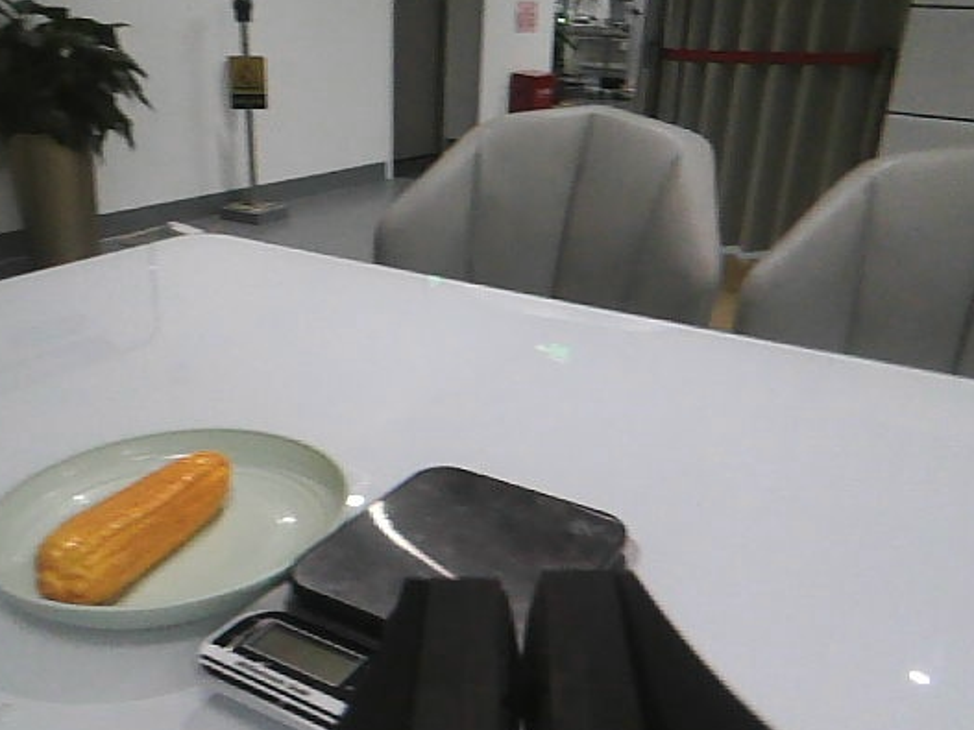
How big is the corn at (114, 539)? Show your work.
True size ≈ 12.5 cm
Edge pixels: (46, 596), (219, 455)
Apparent size = sqrt((219 - 46)^2 + (596 - 455)^2) = 223 px
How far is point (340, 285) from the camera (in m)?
1.016
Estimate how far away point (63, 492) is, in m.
0.551
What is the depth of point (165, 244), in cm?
115.3
